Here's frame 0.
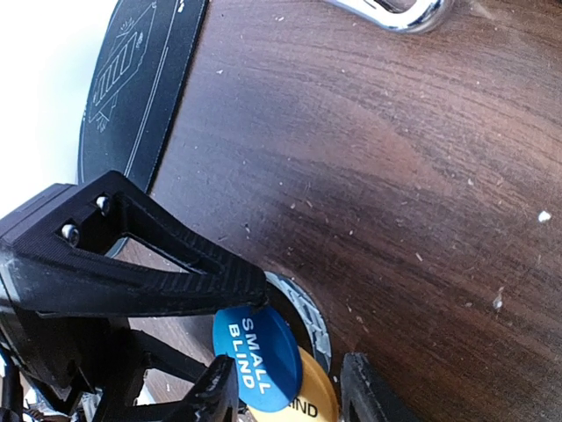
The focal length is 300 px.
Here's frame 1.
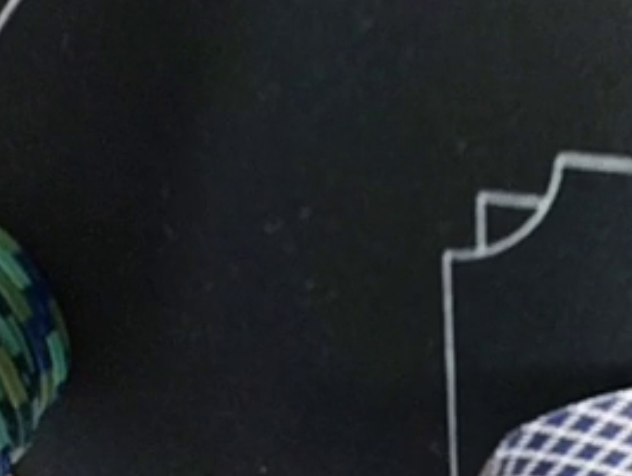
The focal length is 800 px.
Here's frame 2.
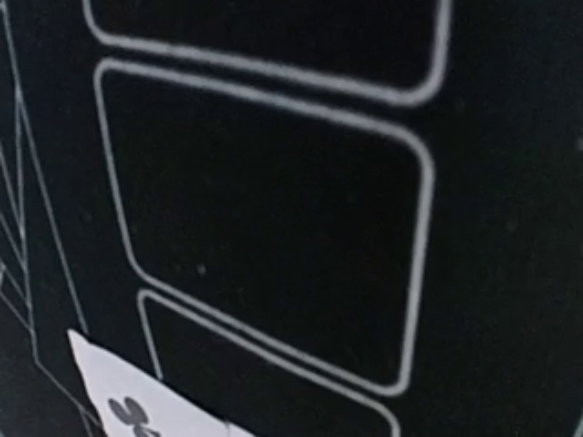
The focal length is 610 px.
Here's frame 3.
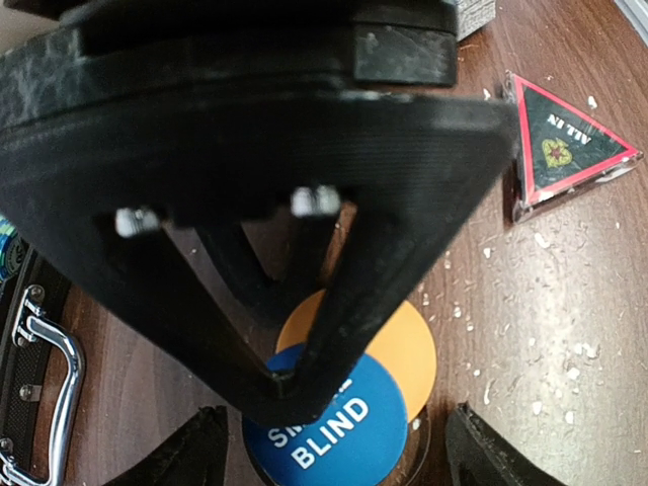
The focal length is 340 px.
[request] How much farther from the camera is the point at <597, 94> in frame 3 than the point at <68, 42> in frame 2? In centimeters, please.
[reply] 4.0
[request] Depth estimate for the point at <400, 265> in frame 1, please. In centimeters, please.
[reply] 10.2
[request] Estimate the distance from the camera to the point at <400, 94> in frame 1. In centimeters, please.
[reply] 9.2
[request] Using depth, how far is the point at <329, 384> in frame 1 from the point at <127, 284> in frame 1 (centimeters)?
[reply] 3.7
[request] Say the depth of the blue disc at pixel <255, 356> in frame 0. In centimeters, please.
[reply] 10.0
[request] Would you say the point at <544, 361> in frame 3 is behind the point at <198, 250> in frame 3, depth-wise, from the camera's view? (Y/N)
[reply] N
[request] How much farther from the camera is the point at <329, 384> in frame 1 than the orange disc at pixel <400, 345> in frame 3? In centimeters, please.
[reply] 2.4
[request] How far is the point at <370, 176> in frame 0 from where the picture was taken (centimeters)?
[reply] 9.3
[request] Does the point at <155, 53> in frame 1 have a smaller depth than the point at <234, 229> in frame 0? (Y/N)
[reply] Y
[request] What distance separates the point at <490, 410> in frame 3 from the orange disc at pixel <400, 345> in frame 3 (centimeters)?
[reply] 3.9
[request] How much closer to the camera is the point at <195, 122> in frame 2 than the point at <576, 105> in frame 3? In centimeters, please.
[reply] 4.9
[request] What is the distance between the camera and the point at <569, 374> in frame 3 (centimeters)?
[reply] 8.9
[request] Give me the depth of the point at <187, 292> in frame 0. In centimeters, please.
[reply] 8.0
